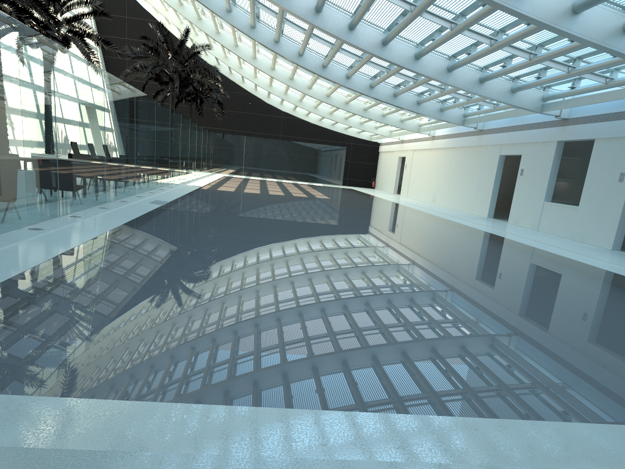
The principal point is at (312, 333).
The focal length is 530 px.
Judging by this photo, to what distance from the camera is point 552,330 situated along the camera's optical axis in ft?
16.9

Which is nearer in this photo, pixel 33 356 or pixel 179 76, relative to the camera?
pixel 33 356

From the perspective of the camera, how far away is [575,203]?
58.4 feet

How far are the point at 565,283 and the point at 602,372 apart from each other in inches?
166

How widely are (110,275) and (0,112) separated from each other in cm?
305

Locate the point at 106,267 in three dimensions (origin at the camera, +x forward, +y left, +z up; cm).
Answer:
(584, 226, 73)

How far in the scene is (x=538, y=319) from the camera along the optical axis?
552 cm

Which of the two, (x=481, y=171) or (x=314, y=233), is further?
(x=481, y=171)

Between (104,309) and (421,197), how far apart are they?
26.0 m

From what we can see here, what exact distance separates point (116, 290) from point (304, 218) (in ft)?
29.1

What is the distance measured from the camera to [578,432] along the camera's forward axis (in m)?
3.01

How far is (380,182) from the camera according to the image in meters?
37.9

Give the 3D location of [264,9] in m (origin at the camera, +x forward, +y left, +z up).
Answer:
(16.31, 1.47, 9.93)

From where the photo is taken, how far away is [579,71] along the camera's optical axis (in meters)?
11.6

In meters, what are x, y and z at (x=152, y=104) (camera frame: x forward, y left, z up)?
(15.80, 4.74, 6.81)

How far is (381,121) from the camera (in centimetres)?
2614

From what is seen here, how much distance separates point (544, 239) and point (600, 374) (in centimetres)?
1105

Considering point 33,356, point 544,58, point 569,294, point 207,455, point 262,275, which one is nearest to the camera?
point 207,455

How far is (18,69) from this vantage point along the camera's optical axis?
7.04 m

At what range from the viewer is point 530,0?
8.54 meters

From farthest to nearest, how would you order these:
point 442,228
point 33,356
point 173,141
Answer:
point 173,141 > point 442,228 > point 33,356

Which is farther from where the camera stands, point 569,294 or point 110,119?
point 110,119

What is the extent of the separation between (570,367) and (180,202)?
11943mm
